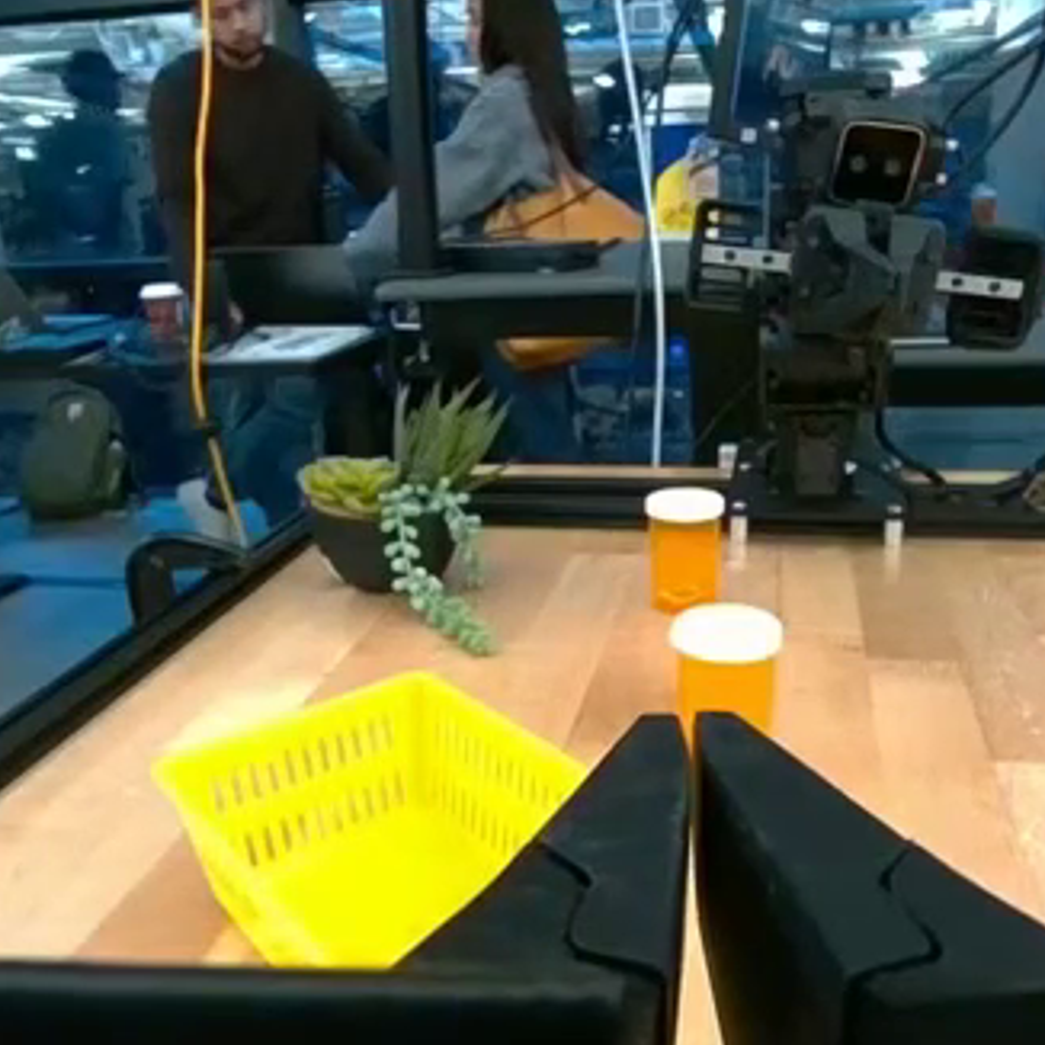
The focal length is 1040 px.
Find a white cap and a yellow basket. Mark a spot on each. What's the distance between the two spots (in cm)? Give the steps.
White cap: at (729, 633), depth ≈ 43.3 cm
Yellow basket: at (357, 809), depth ≈ 40.7 cm
Difference across the image ≈ 16.4 cm
Depth difference = 43.3 − 40.7 = 2.6 cm
Total distance = √(difference across the image² + depth difference²) = √(16.4² + 2.6²) = 16.6 cm
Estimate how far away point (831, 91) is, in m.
0.57
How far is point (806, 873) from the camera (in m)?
0.07
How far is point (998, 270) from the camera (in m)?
0.55
